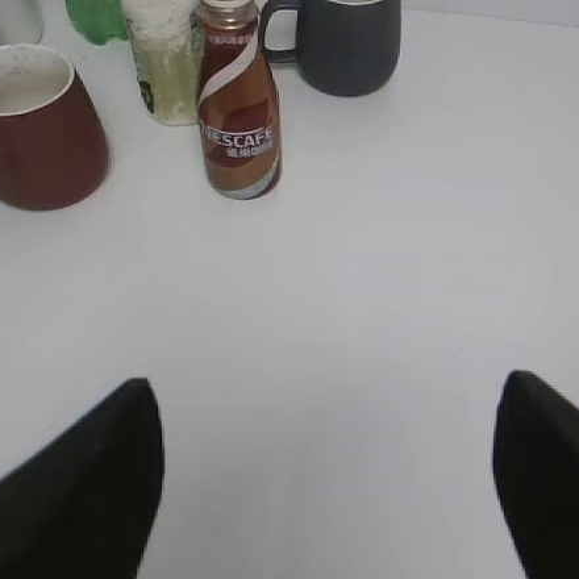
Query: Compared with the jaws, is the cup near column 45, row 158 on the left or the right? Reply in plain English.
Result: The cup near column 45, row 158? left.
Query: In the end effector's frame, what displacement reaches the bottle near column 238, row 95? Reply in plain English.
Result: You'd move 5.3 cm to the left, 1.7 cm up and 32.2 cm forward.
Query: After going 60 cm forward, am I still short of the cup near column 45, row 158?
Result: no
